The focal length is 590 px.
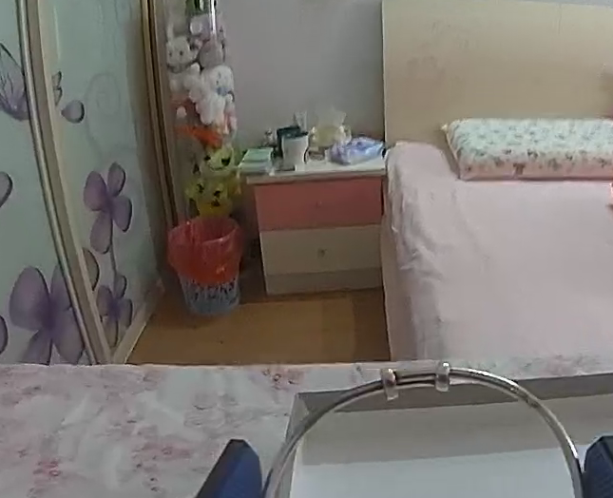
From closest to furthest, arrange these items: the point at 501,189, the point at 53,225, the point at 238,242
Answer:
the point at 53,225, the point at 501,189, the point at 238,242

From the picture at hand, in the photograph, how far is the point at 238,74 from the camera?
2183mm

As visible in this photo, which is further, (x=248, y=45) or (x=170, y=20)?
(x=248, y=45)

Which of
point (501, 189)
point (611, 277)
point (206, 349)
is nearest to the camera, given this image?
point (611, 277)

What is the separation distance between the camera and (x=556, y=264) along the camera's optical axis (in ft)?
3.918

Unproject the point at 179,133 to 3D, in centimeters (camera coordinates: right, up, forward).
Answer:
(-48.8, 43.4, 214.3)

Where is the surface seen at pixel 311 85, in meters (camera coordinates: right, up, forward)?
(0.003, 0.624, 2.177)

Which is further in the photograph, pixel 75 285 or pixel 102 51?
pixel 102 51

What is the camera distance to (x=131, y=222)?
6.484ft

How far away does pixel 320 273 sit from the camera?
206.2cm

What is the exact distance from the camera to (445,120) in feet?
6.855

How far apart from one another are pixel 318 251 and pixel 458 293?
3.101ft

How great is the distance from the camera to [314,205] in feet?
6.476

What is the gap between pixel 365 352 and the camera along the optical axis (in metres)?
1.726

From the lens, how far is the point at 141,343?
1.907m

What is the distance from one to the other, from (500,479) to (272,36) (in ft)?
6.789

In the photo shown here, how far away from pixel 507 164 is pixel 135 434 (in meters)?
1.575

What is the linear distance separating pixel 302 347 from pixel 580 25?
154.5cm

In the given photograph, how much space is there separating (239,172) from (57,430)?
1.637 metres

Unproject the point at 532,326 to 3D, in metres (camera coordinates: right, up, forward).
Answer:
(0.406, -0.138, 0.991)

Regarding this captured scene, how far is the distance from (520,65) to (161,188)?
57.13 inches

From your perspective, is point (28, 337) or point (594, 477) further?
point (28, 337)

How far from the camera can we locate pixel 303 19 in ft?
6.839
